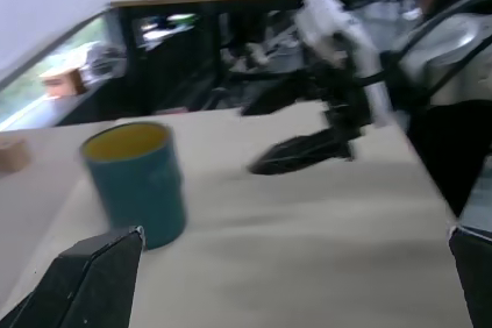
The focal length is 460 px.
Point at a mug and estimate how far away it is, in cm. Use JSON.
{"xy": [135, 183], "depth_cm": 37.3}
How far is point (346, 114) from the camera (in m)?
0.354
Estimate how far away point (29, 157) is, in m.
0.629
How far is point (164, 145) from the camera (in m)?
0.378
